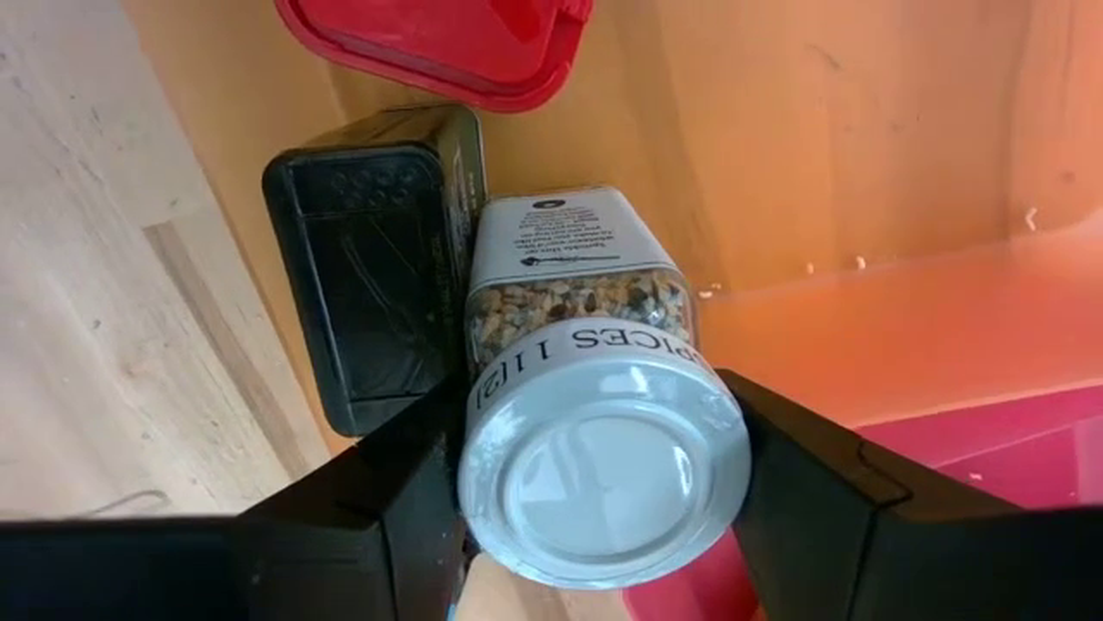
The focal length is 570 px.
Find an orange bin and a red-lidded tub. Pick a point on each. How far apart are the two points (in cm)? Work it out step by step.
Orange bin: pixel (828, 157), depth ≈ 17.5 cm
Red-lidded tub: pixel (440, 37), depth ≈ 8.6 cm
Difference across the image ≈ 10.4 cm
Depth difference = 17.5 - 8.6 = 8.9 cm
Distance = √(difference across the image² + depth difference²) = √(10.4² + 8.9²) = 13.7 cm
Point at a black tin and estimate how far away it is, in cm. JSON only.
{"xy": [371, 278], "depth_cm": 10.2}
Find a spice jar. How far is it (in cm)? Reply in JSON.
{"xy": [586, 406], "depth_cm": 8.2}
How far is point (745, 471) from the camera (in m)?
0.085
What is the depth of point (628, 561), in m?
0.090
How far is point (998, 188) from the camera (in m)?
0.178
